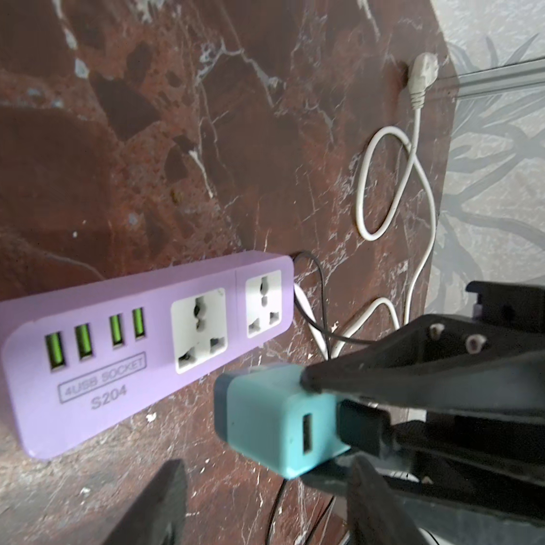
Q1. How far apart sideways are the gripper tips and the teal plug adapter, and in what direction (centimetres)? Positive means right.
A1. 0.3

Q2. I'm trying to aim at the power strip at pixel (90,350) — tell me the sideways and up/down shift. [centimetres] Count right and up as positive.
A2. -6.7, 1.3

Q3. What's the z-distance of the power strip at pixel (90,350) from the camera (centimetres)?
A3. 12.4

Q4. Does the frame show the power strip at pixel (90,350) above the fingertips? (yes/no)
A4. Yes

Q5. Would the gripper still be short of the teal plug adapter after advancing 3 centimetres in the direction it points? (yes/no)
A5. No

